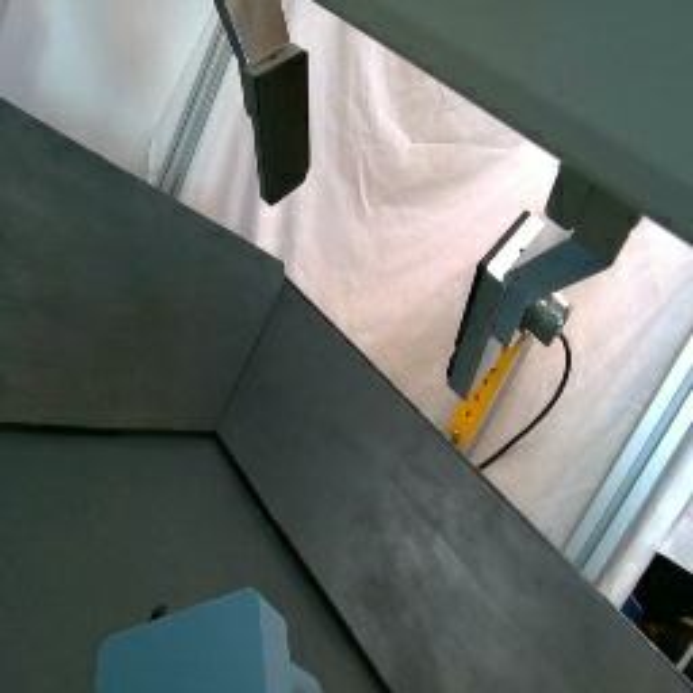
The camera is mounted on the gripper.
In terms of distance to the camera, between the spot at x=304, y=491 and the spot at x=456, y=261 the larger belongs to the spot at x=456, y=261.
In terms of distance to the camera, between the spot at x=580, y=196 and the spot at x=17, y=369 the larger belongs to the spot at x=17, y=369.
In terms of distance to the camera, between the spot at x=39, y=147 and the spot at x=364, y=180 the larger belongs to the spot at x=364, y=180.
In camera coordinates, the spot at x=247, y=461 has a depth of 19.3in.
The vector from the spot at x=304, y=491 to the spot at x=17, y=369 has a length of 11.0in.
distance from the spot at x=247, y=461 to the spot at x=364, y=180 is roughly 17.6in
